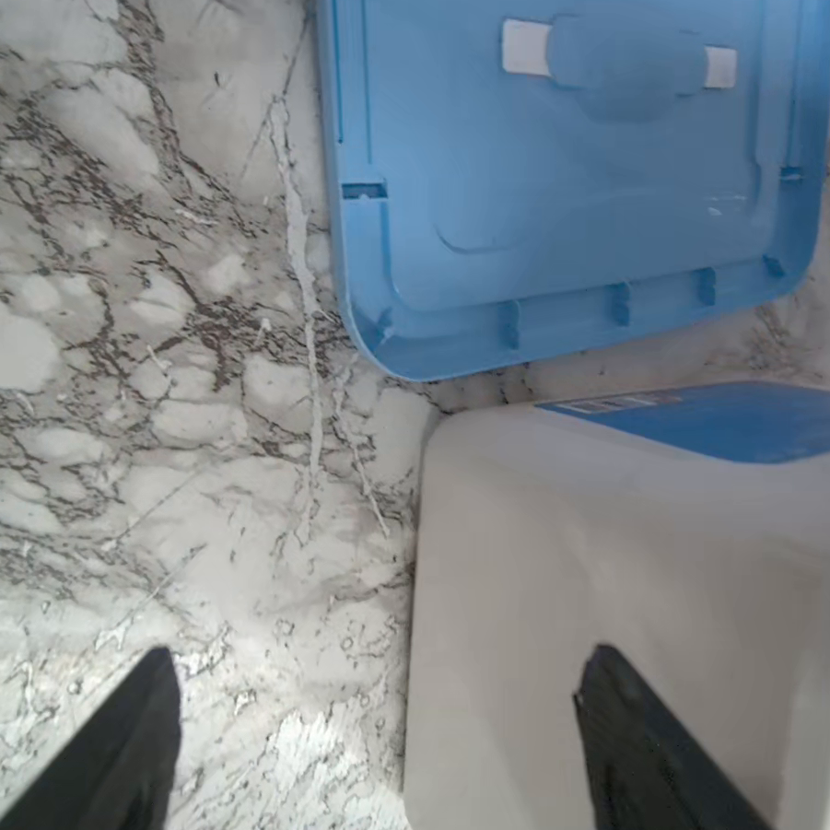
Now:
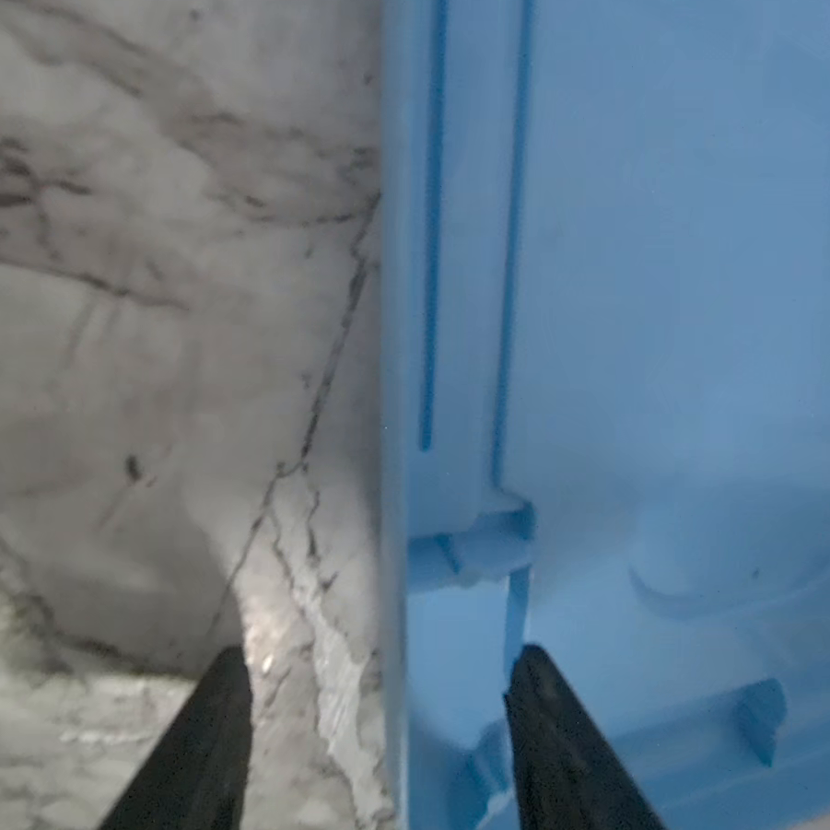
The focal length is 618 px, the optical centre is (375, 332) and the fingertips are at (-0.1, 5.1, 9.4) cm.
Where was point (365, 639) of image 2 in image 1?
[309, 202]
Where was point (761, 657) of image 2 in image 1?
[505, 288]
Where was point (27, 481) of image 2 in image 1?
[176, 73]
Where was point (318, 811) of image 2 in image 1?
[286, 300]
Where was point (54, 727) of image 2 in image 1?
[174, 203]
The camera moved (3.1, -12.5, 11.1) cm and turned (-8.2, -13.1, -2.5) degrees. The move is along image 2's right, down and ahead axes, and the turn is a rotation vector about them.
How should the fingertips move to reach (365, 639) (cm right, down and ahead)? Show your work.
Same point in image 1: (309, 202)
Lens distortion: small
Corrected for the turn = (309, 202) rotated by (8.2, 13.1, 2.5) degrees = (459, 105)
Disparity in y = 105 − 639 = -534 px
Pixels from centre = 105 − 332 = -227 px
Depth = (focal length × move down − pixels from centre × move ahead) ÷ disparity = (618 × (-12.5) − (-227) × 11.1) ÷ (-534) = (-7725 − (-2519.7)) ÷ (-534) = -5205.3 ÷ (-534) = 9.7 cm
Right of the camera ≈ -0.2 cm
Down from the camera ≈ 4.5 cm
Offset = (right, down, depth) − fingertips = (-0.2, 4.5, 9.7) − (-0.1, 5.1, 9.4) = (-0.1, -0.6, 0.3) cm
Would the fingertips close on that exact spot? maybe
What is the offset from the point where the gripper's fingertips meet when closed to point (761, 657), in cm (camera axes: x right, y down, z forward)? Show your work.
Same point in image 1: (505, 288)
Lens distortion: small
Corrected for the turn = (505, 288) rotated by (8.2, 13.1, 2.5) degrees = (672, 200)
Disparity in y = 200 − 657 = -457 px
Pixels from centre = 200 − 332 = -132 px
Depth = (focal length × move down − pixels from centre × move ahead) ÷ disparity = (618 × (-12.5) − (-132) × 11.1) ÷ (-457) = (-7725 − (-1465.2)) ÷ (-457) = -6259.8 ÷ (-457) = 13.7 cm
Right of the camera ≈ 8.5 cm
Down from the camera ≈ 6.7 cm
Offset = (right, down, depth) − fingertips = (8.5, 6.7, 13.7) − (-0.1, 5.1, 9.4) = (8.6, 1.6, 4.3) cm
Would the fingertips close on that exact spot? no
